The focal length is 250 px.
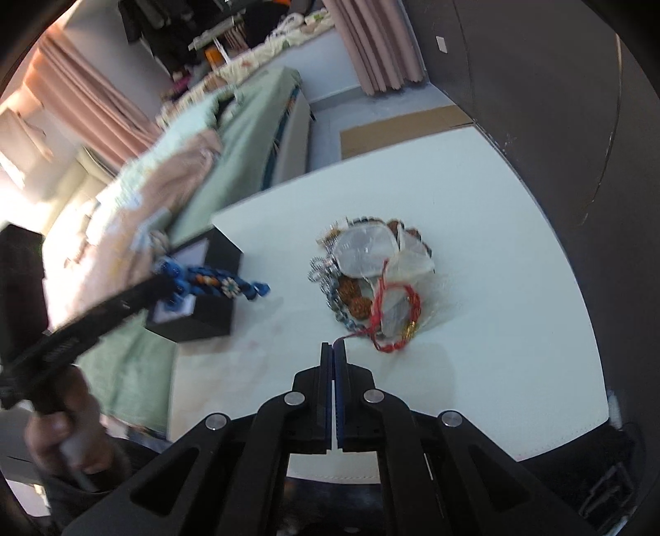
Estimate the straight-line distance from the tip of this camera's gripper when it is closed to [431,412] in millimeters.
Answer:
93

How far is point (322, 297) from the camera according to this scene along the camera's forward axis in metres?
0.239

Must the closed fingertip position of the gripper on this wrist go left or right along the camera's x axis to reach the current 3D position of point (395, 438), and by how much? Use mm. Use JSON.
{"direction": "right", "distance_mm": 17}

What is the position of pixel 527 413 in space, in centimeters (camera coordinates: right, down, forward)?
(13.7, 9.1, 11.8)

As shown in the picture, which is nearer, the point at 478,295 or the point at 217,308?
the point at 478,295

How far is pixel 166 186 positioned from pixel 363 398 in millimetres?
661

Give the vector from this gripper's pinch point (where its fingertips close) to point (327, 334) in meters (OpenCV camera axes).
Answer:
(-0.003, 0.009, 0.089)

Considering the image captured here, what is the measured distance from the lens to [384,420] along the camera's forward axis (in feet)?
0.217

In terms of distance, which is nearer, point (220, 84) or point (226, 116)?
point (226, 116)

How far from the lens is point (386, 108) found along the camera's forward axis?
3.980 ft

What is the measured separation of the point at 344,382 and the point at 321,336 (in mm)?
132

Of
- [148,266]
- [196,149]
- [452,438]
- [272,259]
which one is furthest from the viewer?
[196,149]

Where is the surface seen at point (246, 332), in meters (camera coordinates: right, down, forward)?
(-0.088, 0.053, 0.256)

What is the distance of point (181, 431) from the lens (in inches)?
8.85

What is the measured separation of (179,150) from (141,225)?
329mm

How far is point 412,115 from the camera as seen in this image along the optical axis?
108.6 centimetres

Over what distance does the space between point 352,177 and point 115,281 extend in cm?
46.9

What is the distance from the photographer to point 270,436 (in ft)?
0.197

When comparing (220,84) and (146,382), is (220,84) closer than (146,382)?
No

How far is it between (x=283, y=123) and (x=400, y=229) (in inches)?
38.21

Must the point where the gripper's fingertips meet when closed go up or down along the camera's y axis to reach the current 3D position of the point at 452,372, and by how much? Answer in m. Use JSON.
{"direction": "down", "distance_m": 0.029}

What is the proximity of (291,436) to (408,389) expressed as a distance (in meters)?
0.127

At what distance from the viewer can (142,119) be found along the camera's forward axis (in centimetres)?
128.1

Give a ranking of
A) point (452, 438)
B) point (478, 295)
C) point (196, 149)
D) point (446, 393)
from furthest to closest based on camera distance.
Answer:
point (196, 149) → point (478, 295) → point (446, 393) → point (452, 438)

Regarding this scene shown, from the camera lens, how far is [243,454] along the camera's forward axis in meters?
0.052

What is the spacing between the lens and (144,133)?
1343mm

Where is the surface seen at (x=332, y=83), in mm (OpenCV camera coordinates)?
(19, -1341, 1327)
